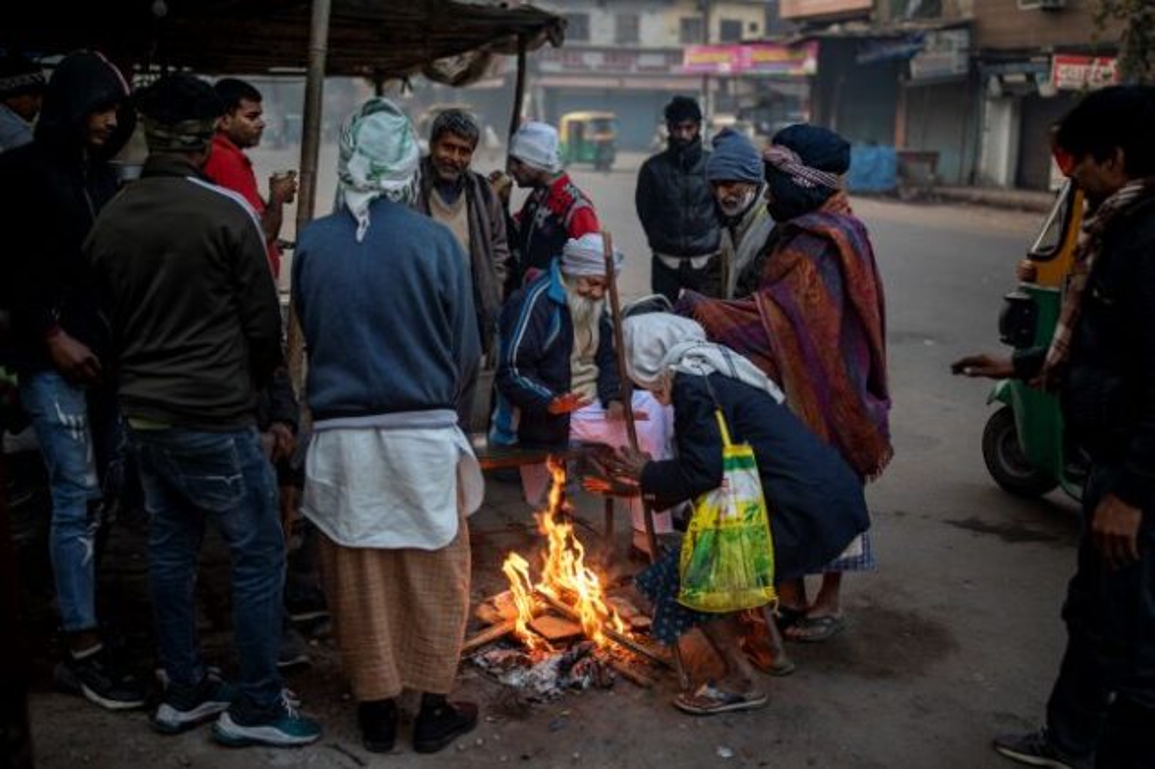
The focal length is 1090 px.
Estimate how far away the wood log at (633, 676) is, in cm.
401.6
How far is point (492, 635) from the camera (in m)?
4.199
